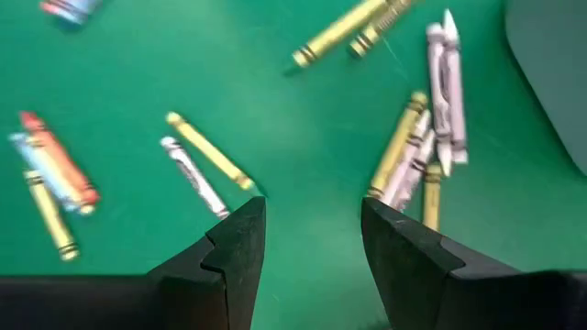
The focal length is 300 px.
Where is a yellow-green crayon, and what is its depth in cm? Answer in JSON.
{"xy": [433, 170], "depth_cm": 18.6}
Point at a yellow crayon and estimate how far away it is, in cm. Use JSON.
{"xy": [64, 241], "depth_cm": 23.7}
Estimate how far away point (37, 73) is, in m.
0.238
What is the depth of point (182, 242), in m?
0.227
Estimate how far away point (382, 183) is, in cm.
19.2
